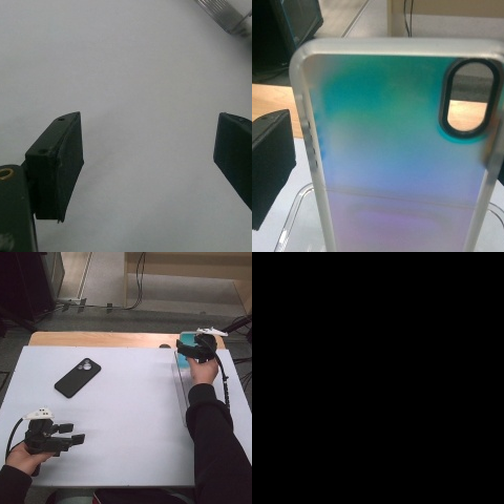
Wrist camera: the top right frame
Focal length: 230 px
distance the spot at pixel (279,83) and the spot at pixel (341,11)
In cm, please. 119cm
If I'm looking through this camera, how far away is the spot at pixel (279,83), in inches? 54in
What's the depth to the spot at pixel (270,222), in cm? 18cm
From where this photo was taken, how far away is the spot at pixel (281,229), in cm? 17cm
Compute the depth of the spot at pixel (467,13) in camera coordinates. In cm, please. 125cm
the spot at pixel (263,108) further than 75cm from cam No
